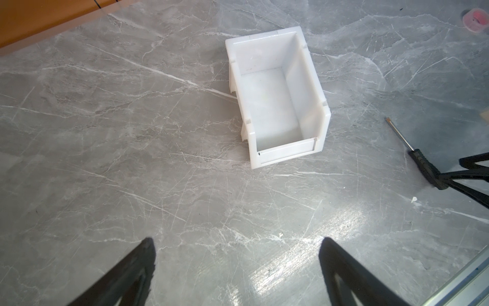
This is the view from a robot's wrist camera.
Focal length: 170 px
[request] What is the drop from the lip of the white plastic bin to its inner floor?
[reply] 7.7 cm
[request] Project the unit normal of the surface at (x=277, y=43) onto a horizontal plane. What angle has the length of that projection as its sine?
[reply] 90°
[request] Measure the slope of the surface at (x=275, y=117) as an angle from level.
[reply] 0°
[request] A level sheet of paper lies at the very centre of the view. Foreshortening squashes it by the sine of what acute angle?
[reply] 78°
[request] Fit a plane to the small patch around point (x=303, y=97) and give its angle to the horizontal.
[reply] 89°
